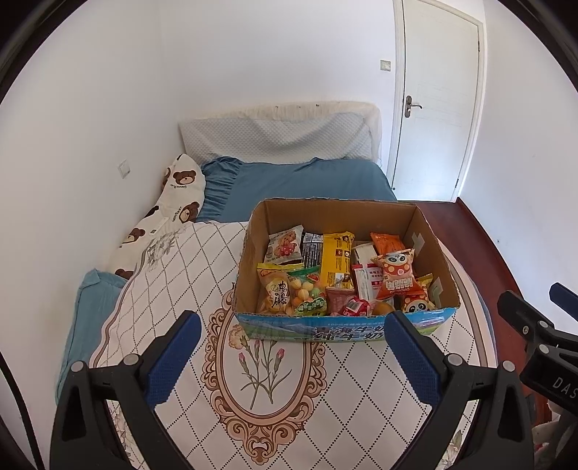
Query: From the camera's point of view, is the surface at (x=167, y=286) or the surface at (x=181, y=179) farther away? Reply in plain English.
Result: The farther one is the surface at (x=181, y=179).
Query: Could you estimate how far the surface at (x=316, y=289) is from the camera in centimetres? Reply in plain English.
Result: Maybe 34.3 cm.
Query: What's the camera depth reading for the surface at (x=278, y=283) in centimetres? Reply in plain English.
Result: It's roughly 34.8 cm from the lens.
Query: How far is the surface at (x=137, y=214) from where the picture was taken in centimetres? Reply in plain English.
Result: It's about 110.2 cm away.
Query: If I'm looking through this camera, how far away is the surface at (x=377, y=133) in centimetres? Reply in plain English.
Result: The depth is 147.9 cm.
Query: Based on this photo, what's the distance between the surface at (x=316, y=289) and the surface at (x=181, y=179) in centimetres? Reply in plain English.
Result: The distance is about 125.8 cm.
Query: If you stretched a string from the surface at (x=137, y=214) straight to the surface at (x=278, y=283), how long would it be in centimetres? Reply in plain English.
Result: The distance is about 117.5 cm.
